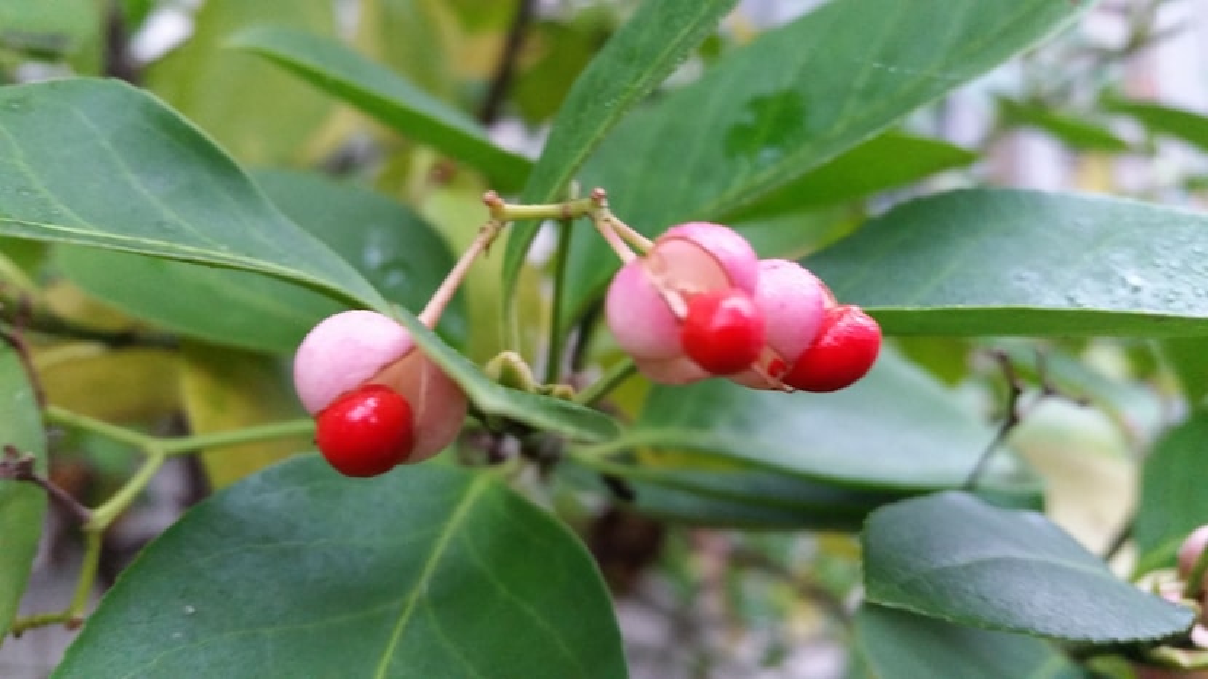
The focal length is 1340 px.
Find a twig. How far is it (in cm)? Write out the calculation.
Pixel: (1015, 407)
Endpoints: (967, 489), (1042, 354)
Size in the image = √((1042 − 967)² + (489 − 354)²) = 154 px
True size ≈ 1.2 cm
Distance = focal length × true size ÷ size in the image = 1340 × 1.2 ÷ 154 = 10.4 cm
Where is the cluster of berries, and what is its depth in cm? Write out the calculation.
Pixel: (648, 317)
Endpoints: (299, 391), (857, 308)
Size in the image = √((857 − 299)² + (391 − 308)²) = 564 px
True size ≈ 2.9 cm
Distance = focal length × true size ÷ size in the image = 1340 × 2.9 ÷ 564 = 6.9 cm
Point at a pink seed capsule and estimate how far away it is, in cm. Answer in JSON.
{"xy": [380, 364], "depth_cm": 6.9}
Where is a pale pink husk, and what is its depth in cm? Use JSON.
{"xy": [785, 319], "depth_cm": 6.8}
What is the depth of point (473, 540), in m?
0.090
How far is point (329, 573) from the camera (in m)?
0.083
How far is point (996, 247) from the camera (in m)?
0.089
